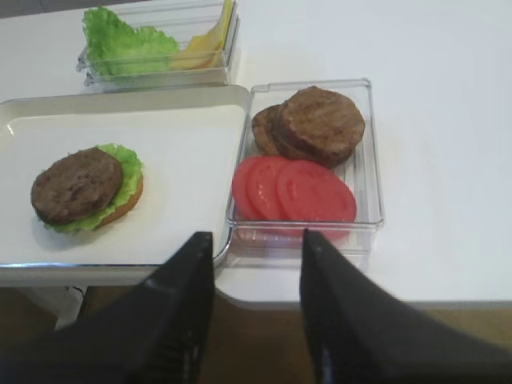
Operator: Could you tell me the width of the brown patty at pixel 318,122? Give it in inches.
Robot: 3
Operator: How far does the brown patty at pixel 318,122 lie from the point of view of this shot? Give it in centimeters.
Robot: 40
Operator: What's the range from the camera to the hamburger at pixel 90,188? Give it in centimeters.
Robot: 39
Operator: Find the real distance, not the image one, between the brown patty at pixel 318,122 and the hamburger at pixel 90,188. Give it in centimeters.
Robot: 24
